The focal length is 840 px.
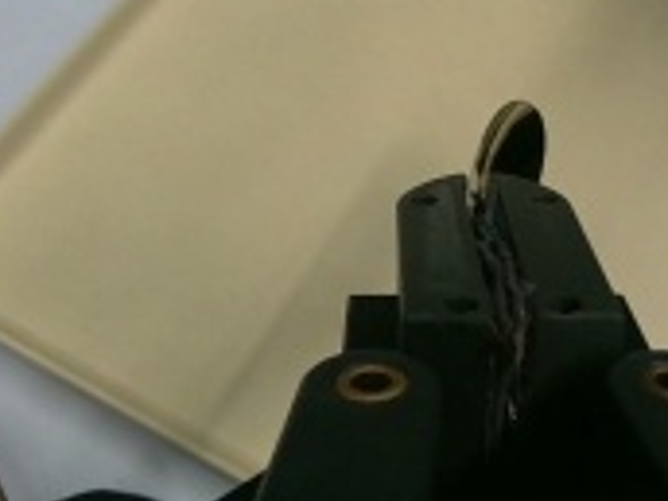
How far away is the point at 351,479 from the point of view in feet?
0.204

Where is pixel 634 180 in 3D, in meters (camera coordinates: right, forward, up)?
(0.120, 0.327, 0.028)

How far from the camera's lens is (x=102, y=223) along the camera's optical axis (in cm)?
30.0

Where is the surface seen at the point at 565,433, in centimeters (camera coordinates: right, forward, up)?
(2.2, 8.0, -1.8)

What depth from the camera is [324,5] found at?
0.351 meters

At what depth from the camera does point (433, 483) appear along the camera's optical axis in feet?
0.204

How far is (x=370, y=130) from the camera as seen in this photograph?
327mm

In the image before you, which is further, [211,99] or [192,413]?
[211,99]

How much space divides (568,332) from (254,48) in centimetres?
27.9

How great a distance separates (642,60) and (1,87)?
0.261m

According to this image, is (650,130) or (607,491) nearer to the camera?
(607,491)

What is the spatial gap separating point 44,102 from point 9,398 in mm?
108

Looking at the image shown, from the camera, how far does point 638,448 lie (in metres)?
0.065

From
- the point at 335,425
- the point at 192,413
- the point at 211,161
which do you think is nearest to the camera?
the point at 335,425

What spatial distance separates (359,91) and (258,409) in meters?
0.133

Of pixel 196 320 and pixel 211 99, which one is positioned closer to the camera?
pixel 196 320

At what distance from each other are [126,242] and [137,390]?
5.3 cm

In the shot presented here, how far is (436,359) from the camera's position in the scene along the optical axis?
0.272ft

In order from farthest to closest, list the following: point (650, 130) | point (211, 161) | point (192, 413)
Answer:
point (650, 130), point (211, 161), point (192, 413)

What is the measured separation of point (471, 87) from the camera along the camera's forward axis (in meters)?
0.340

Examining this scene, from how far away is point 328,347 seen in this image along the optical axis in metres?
0.287

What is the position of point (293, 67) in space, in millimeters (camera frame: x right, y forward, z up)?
(-16, 336, 73)

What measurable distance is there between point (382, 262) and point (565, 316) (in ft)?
0.732
